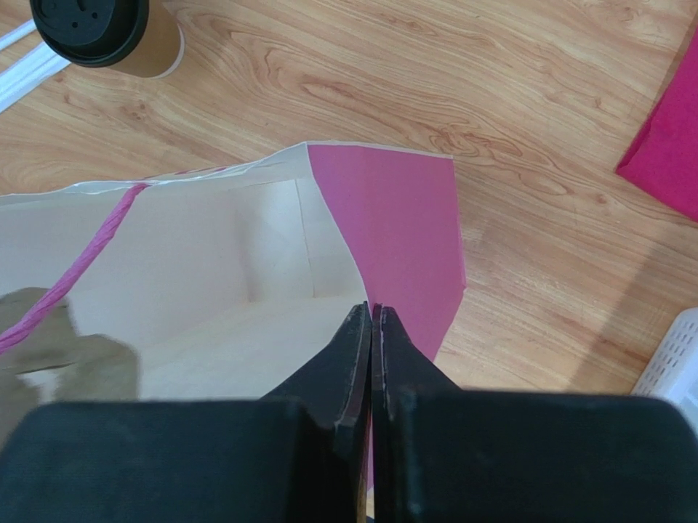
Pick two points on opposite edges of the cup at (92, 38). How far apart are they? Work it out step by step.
True span ≈ 11.1 cm
Edges: (43, 38), (183, 38)
Span in the image = 183 - 43 = 140 px
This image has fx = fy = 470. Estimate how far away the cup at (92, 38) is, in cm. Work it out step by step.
Depth = focal length · true span / span in the image = 470 · 11.1 / 140 = 37.3 cm
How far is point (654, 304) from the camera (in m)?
0.42
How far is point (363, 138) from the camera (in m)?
0.43
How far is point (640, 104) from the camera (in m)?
0.40
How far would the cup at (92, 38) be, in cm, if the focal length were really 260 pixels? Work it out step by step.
Depth = focal length · true span / span in the image = 260 · 11.1 / 140 = 20.6 cm
